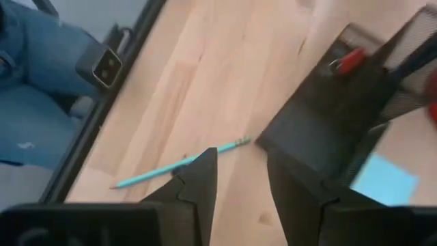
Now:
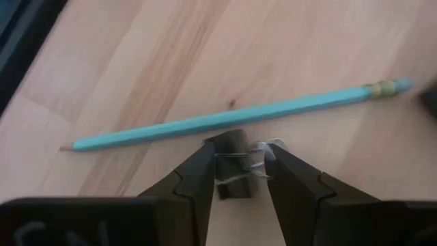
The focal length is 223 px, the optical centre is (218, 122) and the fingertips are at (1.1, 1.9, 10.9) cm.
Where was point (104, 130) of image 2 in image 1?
[129, 176]
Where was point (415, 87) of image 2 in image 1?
[254, 138]
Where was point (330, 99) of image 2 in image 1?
[223, 147]
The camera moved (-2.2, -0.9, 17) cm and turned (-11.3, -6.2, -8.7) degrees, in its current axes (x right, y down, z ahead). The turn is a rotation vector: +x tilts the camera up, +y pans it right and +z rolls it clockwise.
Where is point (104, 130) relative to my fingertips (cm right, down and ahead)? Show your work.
In image 1: (129, 176)
Lens distortion: small
Corrected for the turn = (129, 176) rotated by (11.3, 6.2, 8.7) degrees = (154, 119)
Parallax in x = 154 − 104 = 50 px
Pixels from centre = 154 − 218 = -64 px
Depth = (focal length × move right − pixels from centre × move ahead) ÷ parallax = (223 × (-2.2) − (-64) × 17) ÷ 50 = (-490.6 − (-1088)) ÷ 50 = 597.4 ÷ 50 = 11.9 cm
Right of the camera = (x − centre x) × depth ÷ focal length = (104 − 218) × 11.9 ÷ 223 = -6.1 cm
Down from the camera = (y − centre y) × depth ÷ focal length = (130 − 122) × 11.9 ÷ 223 = 0.4 cm
From the fingertips = (right, down, depth) − fingertips = (-6.1, 0.4, 11.9) − (1.1, 1.9, 10.9) = (-7.2, -1.5, 1.0) cm
Between the fingers? no
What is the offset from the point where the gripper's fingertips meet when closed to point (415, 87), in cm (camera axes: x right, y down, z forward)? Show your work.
In image 1: (254, 138)
Lens distortion: small
Corrected for the turn = (254, 138) rotated by (11.3, 6.2, 8.7) degrees = (280, 101)
Parallax in x = 280 − 415 = -135 px
Pixels from centre = 280 − 218 = 62 px
Depth = (focal length × move right − pixels from centre × move ahead) ÷ parallax = (223 × (-2.2) − 62 × 17) ÷ (-135) = (-490.6 − 1054) ÷ (-135) = -1544.6 ÷ (-135) = 11.4 cm
Right of the camera = (x − centre x) × depth ÷ focal length = (415 − 218) × 11.4 ÷ 223 = 10.1 cm
Down from the camera = (y − centre y) × depth ÷ focal length = (87 − 122) × 11.4 ÷ 223 = -1.8 cm
From the fingertips = (right, down, depth) − fingertips = (10.1, -1.8, 11.4) − (1.1, 1.9, 10.9) = (9.0, -3.7, 0.5) cm
Between the fingers? no
